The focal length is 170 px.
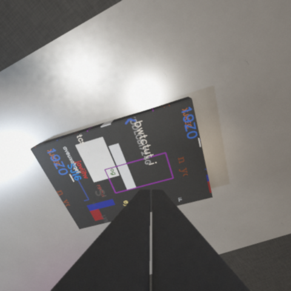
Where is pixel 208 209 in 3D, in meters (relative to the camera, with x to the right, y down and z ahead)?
(0.088, 0.090, 0.238)

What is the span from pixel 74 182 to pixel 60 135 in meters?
0.06

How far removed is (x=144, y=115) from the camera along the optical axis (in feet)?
0.57

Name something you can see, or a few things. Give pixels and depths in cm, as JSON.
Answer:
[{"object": "book", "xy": [127, 161], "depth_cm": 19.3}]

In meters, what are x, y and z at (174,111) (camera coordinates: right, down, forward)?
(0.030, -0.034, 0.171)

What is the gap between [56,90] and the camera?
183 millimetres

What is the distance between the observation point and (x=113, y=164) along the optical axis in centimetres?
19.5

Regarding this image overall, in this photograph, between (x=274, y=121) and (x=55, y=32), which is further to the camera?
(x=274, y=121)

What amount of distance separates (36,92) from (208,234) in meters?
0.29

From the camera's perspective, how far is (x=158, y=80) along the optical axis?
177mm

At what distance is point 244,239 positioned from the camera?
0.26 metres

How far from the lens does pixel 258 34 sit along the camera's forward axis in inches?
6.28

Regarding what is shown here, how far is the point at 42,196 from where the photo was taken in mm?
236

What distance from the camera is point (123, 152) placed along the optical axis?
0.19 meters

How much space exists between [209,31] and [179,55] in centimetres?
3.4

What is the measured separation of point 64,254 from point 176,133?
267 mm
